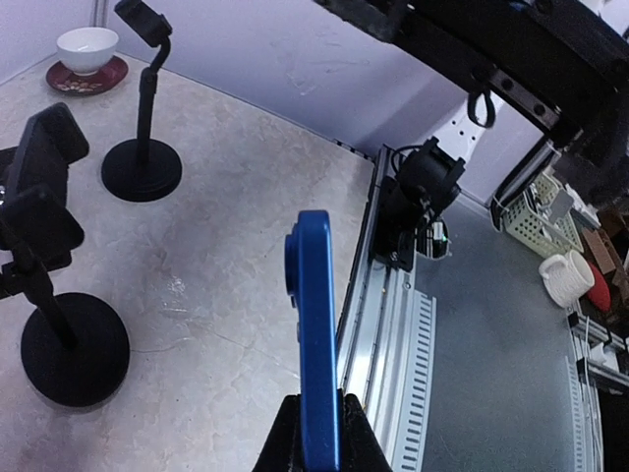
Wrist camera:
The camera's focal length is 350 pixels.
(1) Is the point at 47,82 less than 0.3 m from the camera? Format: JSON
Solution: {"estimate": false}
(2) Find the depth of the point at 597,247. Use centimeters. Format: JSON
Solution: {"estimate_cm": 229.8}
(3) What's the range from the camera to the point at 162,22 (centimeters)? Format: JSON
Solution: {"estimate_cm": 24.6}
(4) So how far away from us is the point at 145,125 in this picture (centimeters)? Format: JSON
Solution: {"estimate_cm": 36.5}
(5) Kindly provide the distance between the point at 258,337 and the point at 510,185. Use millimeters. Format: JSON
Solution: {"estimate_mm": 616}
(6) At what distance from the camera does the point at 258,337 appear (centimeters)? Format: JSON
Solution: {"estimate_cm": 35.1}
